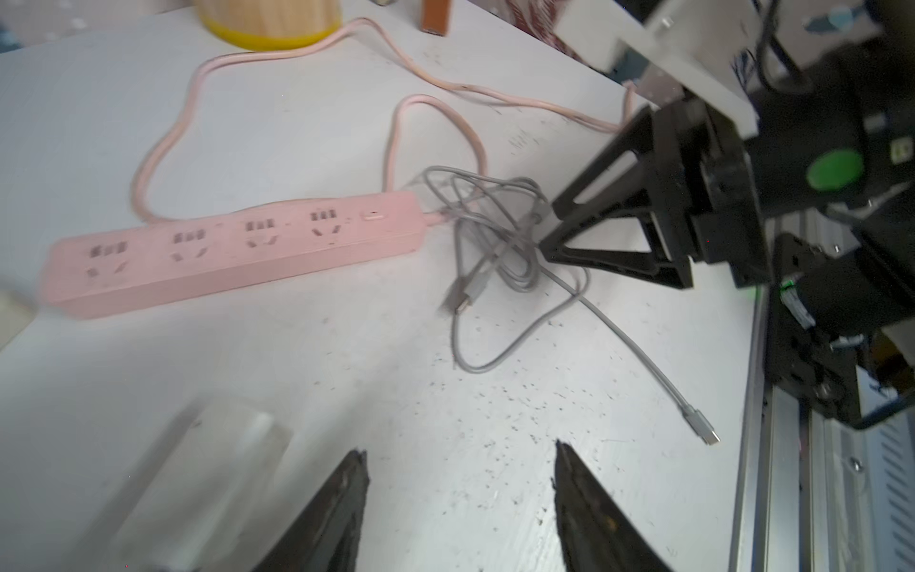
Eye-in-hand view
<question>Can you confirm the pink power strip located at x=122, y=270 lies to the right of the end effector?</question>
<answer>no</answer>
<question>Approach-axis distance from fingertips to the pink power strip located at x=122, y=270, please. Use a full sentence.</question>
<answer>Along the gripper's pointing direction, the pink power strip located at x=122, y=270 lies ahead of the fingertips by 4.4 in.</answer>
